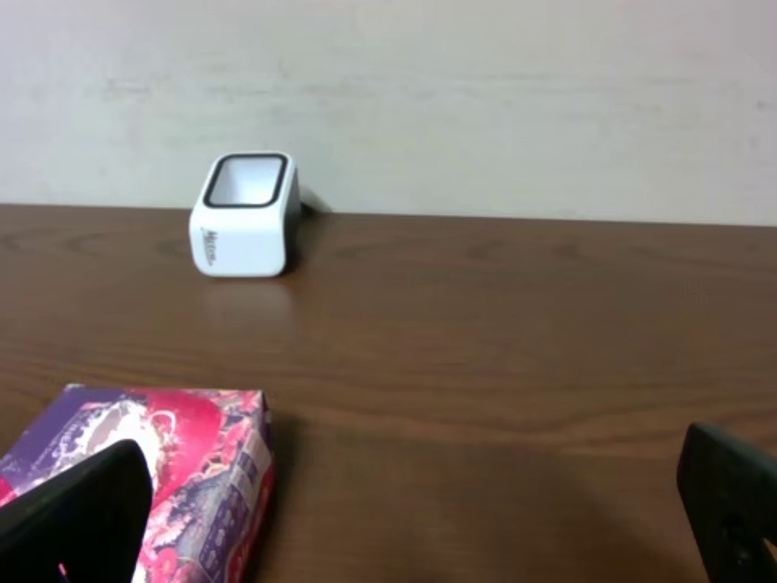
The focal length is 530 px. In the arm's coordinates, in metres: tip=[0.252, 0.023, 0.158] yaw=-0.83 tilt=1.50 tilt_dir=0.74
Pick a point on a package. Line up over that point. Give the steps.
Package: pixel (201, 429)
Going straight down, the gripper lands: below the picture
Error right in the picture ≈ -0.100 m
Error up in the picture ≈ 0.120 m
Picture right, in the arm's axes = (cos(yaw), sin(yaw)) = (cos(-0.83), sin(-0.83)) = (0.675, -0.738)
Picture up, in the arm's axes = (-sin(yaw), cos(yaw)) = (0.738, 0.675)
Move = error right × picture right + error up × picture up = -0.100 × (0.675, -0.738) + 0.120 × (0.738, 0.675) = (0.021, 0.155) m
Target = tip + move = (0.252, 0.023) + (0.021, 0.155) = (0.273, 0.178) m
Length of the move = √(0.021² + 0.155²) = 0.156 m
Lined up to begin with (within 0.02 m)? 0.156 ≥ 0.02, so no
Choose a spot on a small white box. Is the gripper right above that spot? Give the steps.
Small white box: pixel (243, 219)
Going straight down, the gripper lands: below the picture
Error right in the picture ≈ -0.147 m
Error up in the picture ≈ 0.371 m
Picture right, in the arm's axes = (cos(yaw), sin(yaw)) = (cos(-0.83), sin(-0.83)) = (0.675, -0.738)
Picture up, in the arm's axes = (-sin(yaw), cos(yaw)) = (0.738, 0.675)
Move = error right × picture right + error up × picture up = -0.147 × (0.675, -0.738) + 0.371 × (0.738, 0.675) = (0.175, 0.359) m
Target = tip + move = (0.252, 0.023) + (0.175, 0.359) = (0.427, 0.382) m
Length of the move = √(0.175² + 0.359²) = 0.399 m
Lined up (within 0.02 m)? 0.399 ≥ 0.02, so no
